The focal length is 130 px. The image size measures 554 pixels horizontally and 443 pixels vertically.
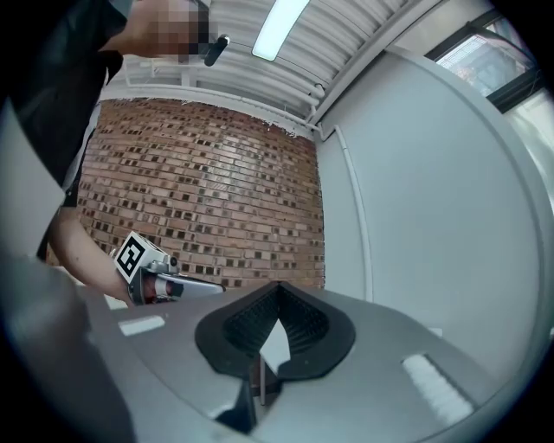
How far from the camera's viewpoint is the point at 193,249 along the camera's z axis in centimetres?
67.3

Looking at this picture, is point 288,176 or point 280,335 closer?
point 280,335

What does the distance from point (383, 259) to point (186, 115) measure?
6.156ft

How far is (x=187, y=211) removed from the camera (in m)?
0.71

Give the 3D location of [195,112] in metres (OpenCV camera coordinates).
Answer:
(-0.811, -1.000, 0.907)

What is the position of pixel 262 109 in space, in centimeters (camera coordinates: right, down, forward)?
(-21.3, -126.7, 127.3)

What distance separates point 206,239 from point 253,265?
1.085ft

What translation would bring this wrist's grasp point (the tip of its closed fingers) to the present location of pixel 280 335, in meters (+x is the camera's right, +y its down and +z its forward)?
(0.003, 0.480, 0.368)

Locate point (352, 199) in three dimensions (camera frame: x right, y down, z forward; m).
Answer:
(0.527, -0.133, 0.888)

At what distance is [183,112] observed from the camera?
0.86 meters

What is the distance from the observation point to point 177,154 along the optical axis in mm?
759

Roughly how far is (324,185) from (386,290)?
3.250ft

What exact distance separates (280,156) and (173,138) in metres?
0.92

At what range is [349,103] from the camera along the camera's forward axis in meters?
0.97

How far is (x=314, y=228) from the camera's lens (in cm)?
108.4

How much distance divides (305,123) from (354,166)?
80.8 cm

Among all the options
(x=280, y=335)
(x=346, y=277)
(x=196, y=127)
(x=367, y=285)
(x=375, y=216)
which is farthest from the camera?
(x=196, y=127)

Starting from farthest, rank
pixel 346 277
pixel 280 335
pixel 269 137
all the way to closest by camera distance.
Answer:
1. pixel 269 137
2. pixel 346 277
3. pixel 280 335

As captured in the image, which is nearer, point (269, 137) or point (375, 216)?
point (375, 216)

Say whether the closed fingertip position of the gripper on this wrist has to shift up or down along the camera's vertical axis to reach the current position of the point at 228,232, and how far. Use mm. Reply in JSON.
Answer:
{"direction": "down", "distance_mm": 40}

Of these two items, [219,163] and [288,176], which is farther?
[288,176]

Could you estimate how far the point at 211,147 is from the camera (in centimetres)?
89.1

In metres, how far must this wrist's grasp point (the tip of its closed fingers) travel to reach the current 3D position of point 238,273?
0.75

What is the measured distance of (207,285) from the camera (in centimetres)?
16.0

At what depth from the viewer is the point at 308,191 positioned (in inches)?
46.14

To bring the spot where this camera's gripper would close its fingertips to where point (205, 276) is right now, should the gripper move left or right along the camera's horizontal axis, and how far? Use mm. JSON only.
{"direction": "left", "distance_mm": 429}

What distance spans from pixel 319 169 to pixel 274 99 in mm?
1107
